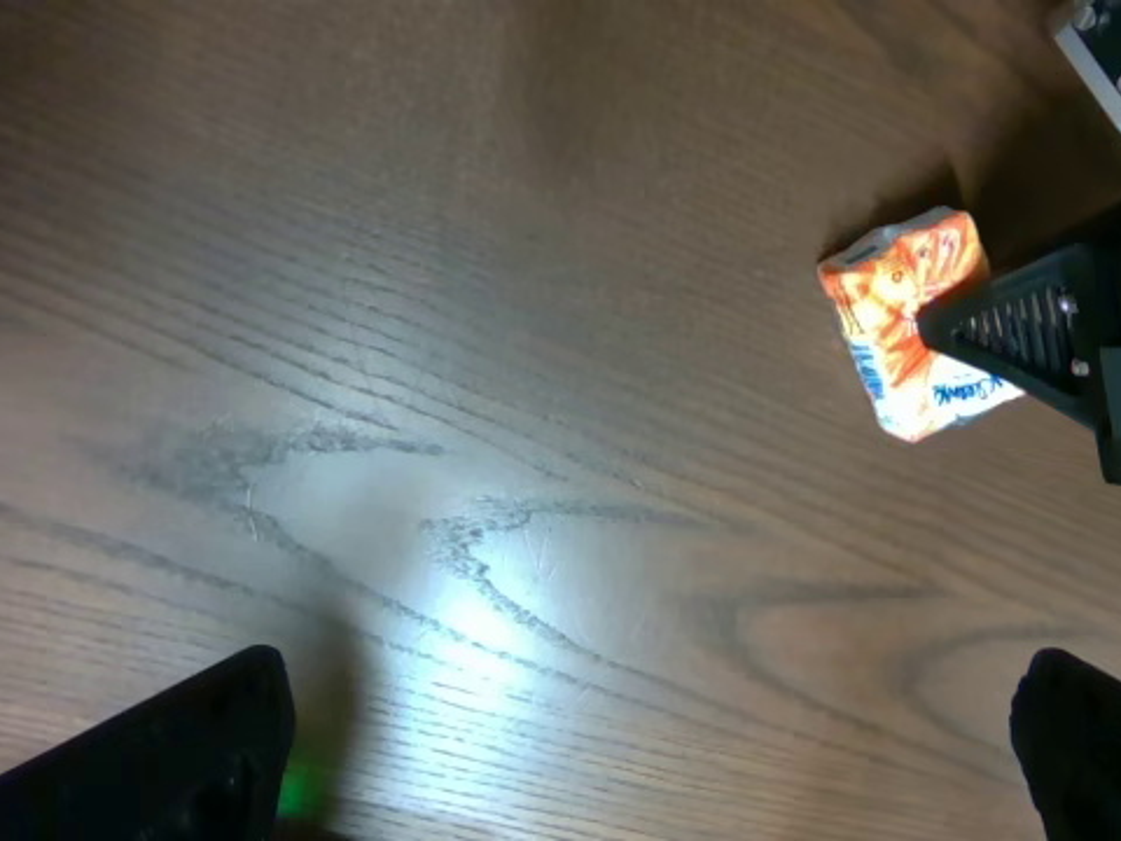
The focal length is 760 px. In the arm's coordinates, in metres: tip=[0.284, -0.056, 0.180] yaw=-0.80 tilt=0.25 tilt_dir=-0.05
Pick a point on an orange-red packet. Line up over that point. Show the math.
Orange-red packet: pixel (921, 255)
Going straight down, the gripper lands at: (549, 368)
Offset right in the picture ≈ 0.123 m
Offset up in the picture ≈ 0.042 m
Picture right, in the arm's axes = (cos(yaw), sin(yaw)) = (cos(-0.80), sin(-0.80)) = (0.697, -0.717)
Picture up, in the arm's axes = (-sin(yaw), cos(yaw)) = (0.717, 0.697)
Move = offset right * picture right + offset up * picture up = 0.123 * (0.697, -0.717) + 0.042 * (0.717, 0.697) = (0.116, -0.059) m
New position = tip + move = (0.284, -0.056) + (0.116, -0.059) = (0.400, -0.115) m
Length of the move = sqrt(0.116^2 + (-0.059)^2) = 0.130 m
Lined up to begin with (within 0.02 m)? 0.130 >= 0.02, so no
